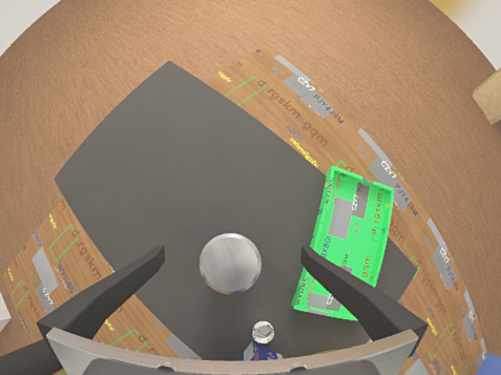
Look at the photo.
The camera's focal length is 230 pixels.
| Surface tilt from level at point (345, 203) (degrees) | 0 |
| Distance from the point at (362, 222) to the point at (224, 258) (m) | 0.26 |
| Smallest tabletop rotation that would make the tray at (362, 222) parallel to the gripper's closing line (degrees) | 72 |
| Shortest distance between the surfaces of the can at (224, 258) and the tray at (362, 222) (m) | 0.08 |
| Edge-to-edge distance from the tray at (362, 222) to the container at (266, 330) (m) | 0.04 |
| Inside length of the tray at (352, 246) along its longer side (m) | 0.23 |
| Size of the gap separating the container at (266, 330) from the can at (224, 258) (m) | 0.08 |
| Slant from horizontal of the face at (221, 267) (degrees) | 0 |
